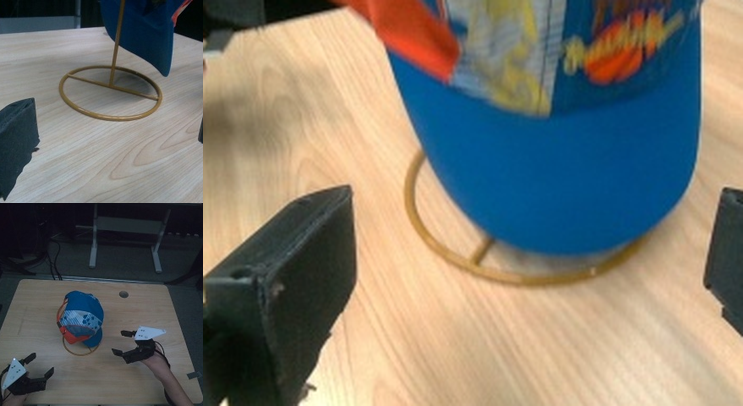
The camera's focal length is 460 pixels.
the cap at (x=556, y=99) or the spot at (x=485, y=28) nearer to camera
spot at (x=485, y=28)
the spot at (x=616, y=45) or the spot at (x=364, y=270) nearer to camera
spot at (x=616, y=45)
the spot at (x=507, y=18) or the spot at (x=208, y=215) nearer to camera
spot at (x=507, y=18)
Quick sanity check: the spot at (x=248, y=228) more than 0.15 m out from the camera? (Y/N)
Y.
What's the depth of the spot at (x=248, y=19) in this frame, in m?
0.311
